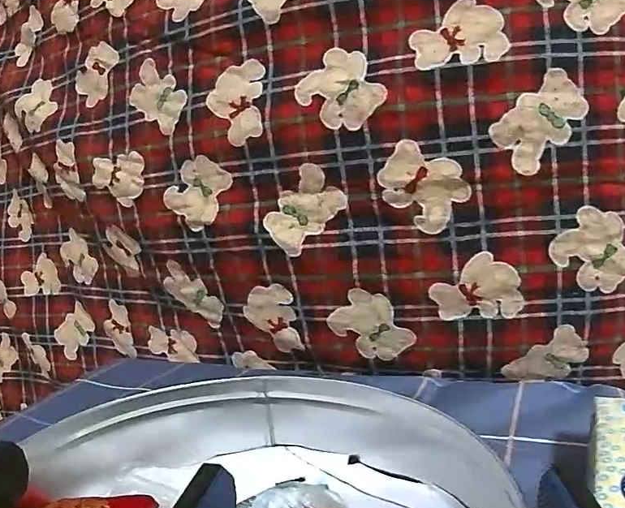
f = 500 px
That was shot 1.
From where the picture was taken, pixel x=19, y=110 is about 534 mm away.
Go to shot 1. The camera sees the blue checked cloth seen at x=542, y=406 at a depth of 350 mm.
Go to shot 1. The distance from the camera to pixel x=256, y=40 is 415 mm.
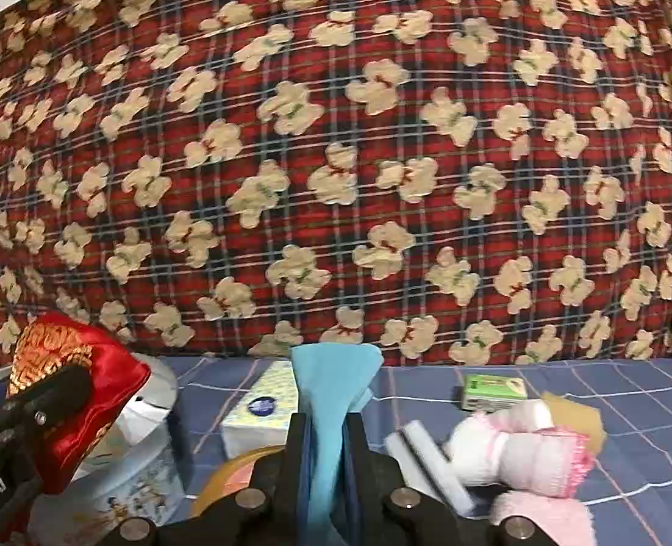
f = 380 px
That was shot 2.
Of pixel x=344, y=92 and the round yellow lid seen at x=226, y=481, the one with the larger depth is pixel x=344, y=92.
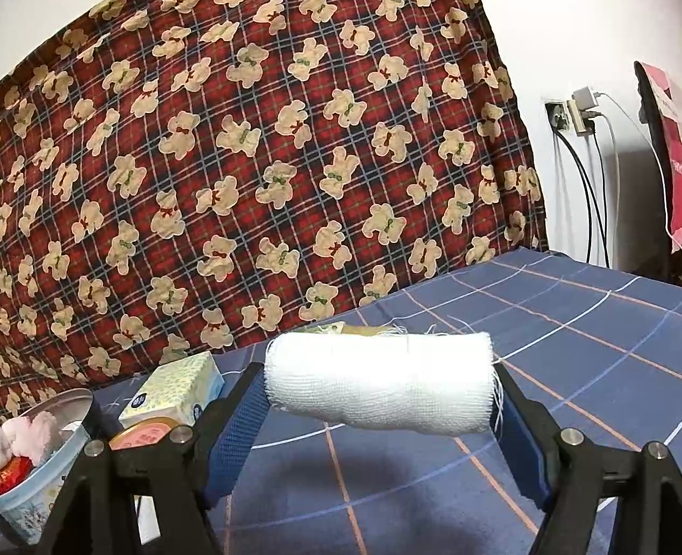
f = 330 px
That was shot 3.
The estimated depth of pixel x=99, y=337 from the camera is 477 mm.
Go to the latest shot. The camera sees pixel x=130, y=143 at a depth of 426 mm.
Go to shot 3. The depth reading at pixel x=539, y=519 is 121 mm.
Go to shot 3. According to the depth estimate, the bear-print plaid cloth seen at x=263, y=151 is 488 mm from the camera.
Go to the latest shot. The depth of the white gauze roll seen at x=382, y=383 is 99 mm.
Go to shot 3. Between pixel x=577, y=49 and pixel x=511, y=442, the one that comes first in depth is pixel x=511, y=442.
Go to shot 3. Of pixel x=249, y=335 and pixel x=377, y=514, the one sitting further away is pixel x=249, y=335.
